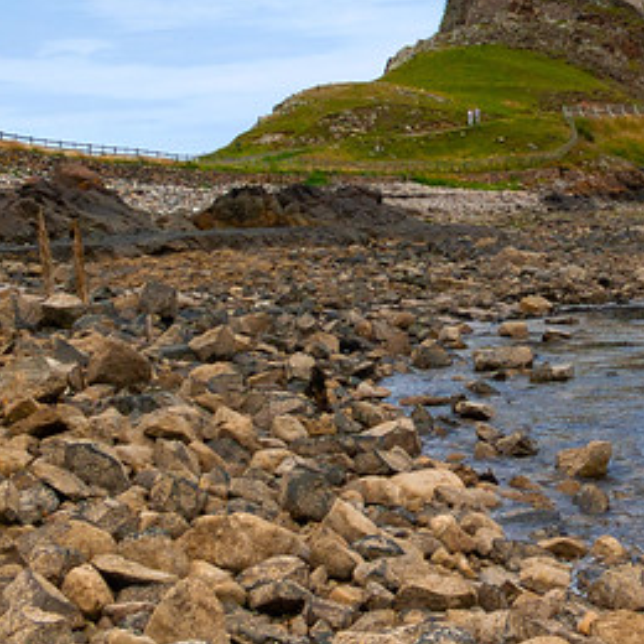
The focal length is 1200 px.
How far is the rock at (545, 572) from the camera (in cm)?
699.4
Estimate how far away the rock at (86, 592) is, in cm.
563.3
